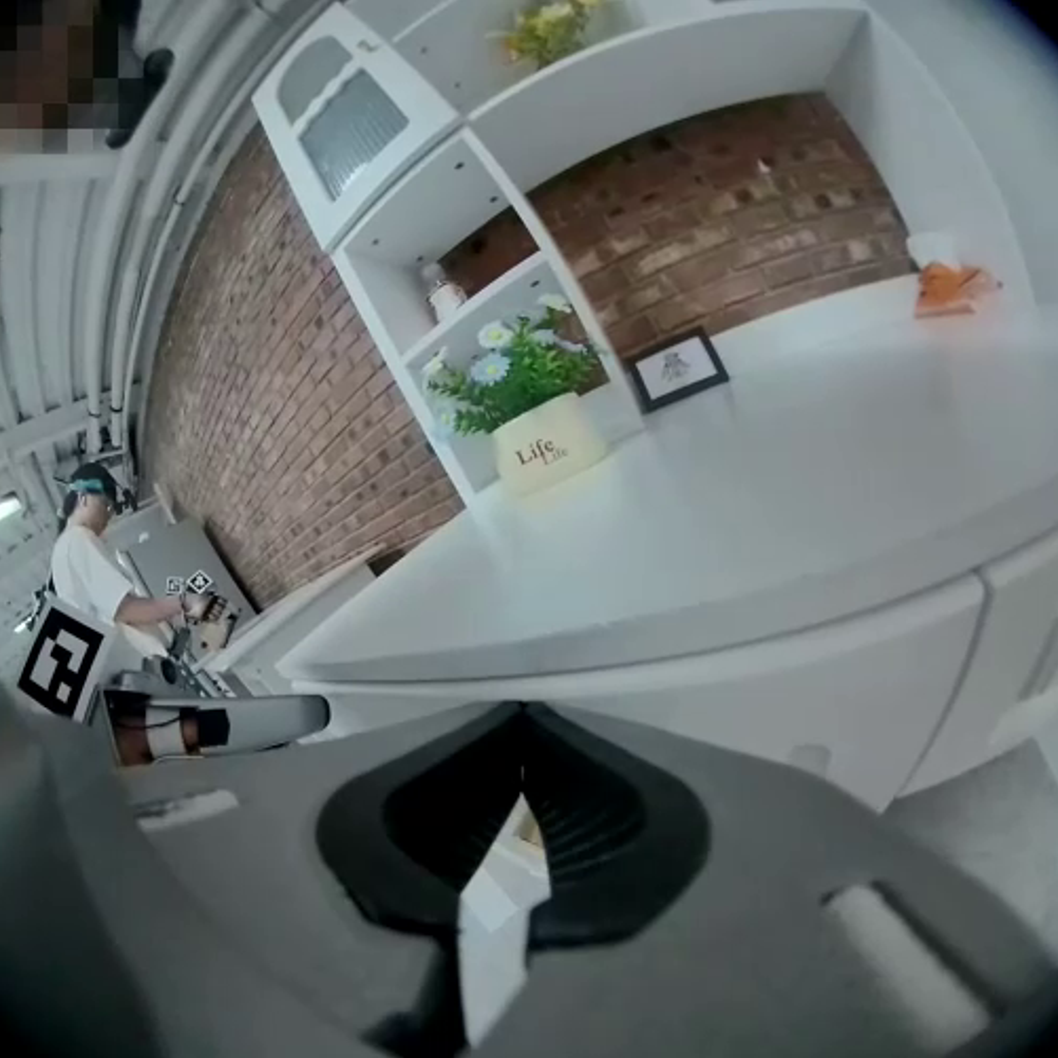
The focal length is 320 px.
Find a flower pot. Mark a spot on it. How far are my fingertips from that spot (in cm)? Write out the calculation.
Where the fingertips would meet: pixel (505, 687), depth ≈ 10.7 cm
Flower pot: pixel (552, 442), depth ≈ 30.2 cm
Ahead = object depth - fingertip depth = 30.2 - 10.7 = 19.5 cm
Right of the fingertips ≈ 3.3 cm
Down from the fingertips ≈ -14.6 cm
Total distance = √(ahead² + right² + down²) = √(19.5² + 3.3² + (-14.6)²) = 24.6 cm
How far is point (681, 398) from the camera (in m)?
0.49
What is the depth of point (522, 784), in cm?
9.6
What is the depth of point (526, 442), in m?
0.31
